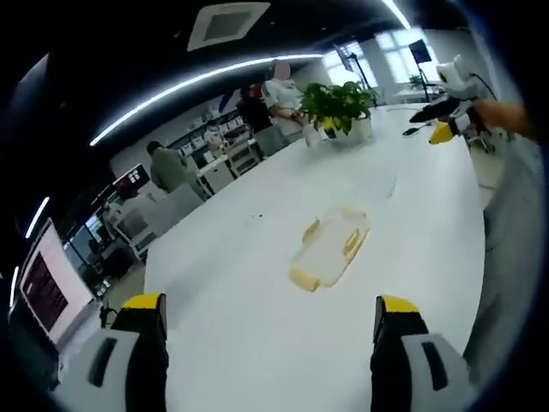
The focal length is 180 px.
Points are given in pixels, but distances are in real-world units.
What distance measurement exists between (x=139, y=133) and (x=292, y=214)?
5795 millimetres

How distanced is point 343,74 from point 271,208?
6018 millimetres

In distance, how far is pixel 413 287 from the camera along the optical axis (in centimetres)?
18.2

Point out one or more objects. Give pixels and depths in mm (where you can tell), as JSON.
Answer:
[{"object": "white table", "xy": [240, 336], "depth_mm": 252}, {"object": "clear plastic container", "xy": [330, 249]}, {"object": "potted plant", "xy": [339, 104], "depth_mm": 616}]

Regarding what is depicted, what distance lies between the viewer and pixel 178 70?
2.552 m

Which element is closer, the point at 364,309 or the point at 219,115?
the point at 364,309

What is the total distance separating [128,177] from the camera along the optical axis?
2343 mm

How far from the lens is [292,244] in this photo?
1.303 ft

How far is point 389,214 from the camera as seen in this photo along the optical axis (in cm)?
32.1

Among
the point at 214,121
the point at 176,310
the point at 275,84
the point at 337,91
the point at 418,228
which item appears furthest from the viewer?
the point at 214,121

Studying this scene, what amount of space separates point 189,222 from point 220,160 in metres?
2.275

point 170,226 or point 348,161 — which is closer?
point 348,161

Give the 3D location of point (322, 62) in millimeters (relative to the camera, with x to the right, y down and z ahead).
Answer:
(1704, -5010, 4250)

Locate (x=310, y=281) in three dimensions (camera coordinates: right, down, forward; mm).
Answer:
(68, 115, 286)

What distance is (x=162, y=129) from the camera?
434.7cm

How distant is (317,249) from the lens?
34.6cm

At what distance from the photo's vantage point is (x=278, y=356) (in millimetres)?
199

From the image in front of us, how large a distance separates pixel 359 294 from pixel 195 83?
222.82 inches
